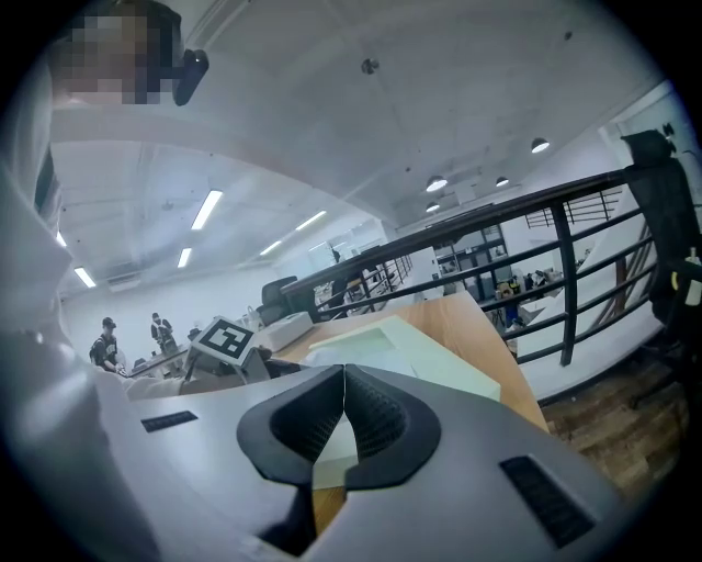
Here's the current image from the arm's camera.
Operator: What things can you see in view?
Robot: I can see a wooden table, a pale green flat item, a black-and-white marker, a dark railing, chairs, ceiling lights and some people.
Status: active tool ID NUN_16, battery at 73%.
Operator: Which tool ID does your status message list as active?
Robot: The active tool ID is NUN_16.
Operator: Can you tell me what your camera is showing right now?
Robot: My black gripper jaws are in front of a wooden table with a pale green item on it, in a white-walled room with a dark railing and a few people around.
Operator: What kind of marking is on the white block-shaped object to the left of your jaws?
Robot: A black-and-white square marker pattern
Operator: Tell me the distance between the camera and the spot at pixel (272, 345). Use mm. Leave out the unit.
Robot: 602
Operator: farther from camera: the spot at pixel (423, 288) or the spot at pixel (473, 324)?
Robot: spot at pixel (423, 288)
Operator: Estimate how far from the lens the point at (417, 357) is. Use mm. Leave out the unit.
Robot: 220
